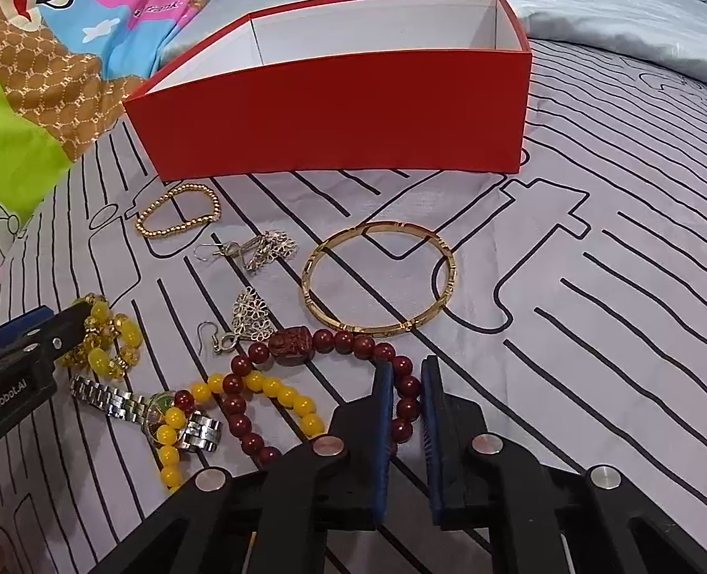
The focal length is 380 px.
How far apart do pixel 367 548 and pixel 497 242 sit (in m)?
0.128

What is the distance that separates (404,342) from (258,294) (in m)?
0.067

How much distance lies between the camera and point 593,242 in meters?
0.143

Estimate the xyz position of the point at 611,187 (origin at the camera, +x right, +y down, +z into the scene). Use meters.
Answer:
(0.130, -0.051, 0.159)

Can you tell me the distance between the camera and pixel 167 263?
186mm

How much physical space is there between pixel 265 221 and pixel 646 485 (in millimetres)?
197

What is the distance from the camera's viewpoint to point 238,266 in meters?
0.174

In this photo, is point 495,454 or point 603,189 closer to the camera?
point 495,454

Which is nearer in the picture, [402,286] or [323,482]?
[323,482]

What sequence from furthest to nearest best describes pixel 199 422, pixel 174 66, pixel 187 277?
pixel 174 66 > pixel 187 277 > pixel 199 422

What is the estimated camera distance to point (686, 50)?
225 mm

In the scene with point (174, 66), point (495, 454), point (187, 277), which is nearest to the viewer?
point (495, 454)

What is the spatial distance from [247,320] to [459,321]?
0.279 ft

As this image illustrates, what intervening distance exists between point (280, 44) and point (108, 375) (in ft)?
1.029

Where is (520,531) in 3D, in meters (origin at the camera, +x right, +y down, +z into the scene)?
(0.025, 0.040, 0.048)

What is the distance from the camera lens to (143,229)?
20.2 centimetres

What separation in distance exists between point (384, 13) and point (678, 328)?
12.38 inches

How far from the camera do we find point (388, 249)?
16.3 cm

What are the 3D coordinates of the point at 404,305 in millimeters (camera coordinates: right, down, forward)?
(20, 7, 146)

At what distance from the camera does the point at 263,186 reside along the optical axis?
0.674 ft

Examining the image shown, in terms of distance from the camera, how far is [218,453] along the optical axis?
0.408 feet

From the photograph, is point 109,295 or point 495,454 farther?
point 109,295

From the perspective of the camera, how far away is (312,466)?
0.070 meters
